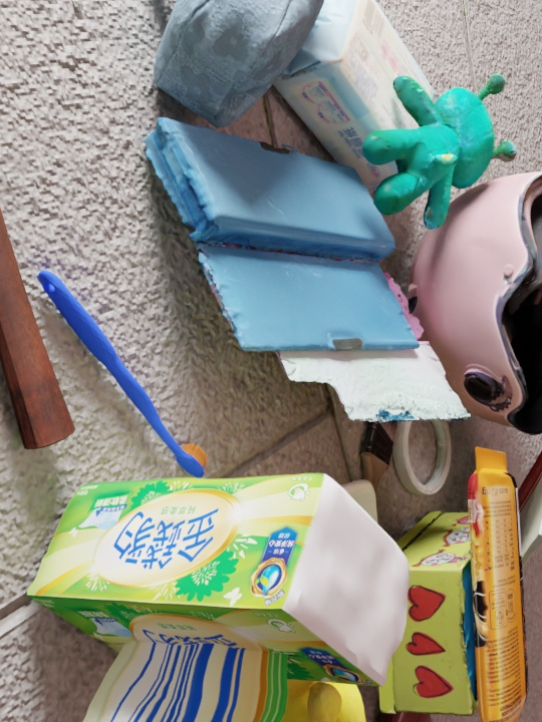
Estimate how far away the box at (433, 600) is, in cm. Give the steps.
Edge pixels: (428, 512), (427, 713)
Real size ≈ 17.3 cm
Apparent size = √((428 − 427)² + (713 − 512)²) = 201 px
Focal length ≈ 920 px
Depth = focal length × real size ÷ apparent size = 920 × 17.3 ÷ 201 = 79.2 cm
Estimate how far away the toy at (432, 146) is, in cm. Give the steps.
Edge pixels: (425, 90), (426, 227)
Real size ≈ 11.6 cm
Apparent size = √((426 − 425)² + (227 − 90)²) = 137 px
Depth = focal length × real size ÷ apparent size = 920 × 11.6 ÷ 137 = 77.9 cm
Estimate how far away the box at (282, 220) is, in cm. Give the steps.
Edge pixels: (158, 119), (417, 345)
Real size ≈ 25.5 cm
Apparent size = √((417 − 158)² + (345 − 119)²) = 344 px
Depth = focal length × real size ÷ apparent size = 920 × 25.5 ÷ 344 = 68.2 cm
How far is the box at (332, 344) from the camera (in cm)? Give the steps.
Edge pixels: (198, 245), (468, 415)
Real size ≈ 24.9 cm
Apparent size = √((468 − 198)² + (415 − 245)²) = 319 px
Depth = focal length × real size ÷ apparent size = 920 × 24.9 ÷ 319 = 71.8 cm
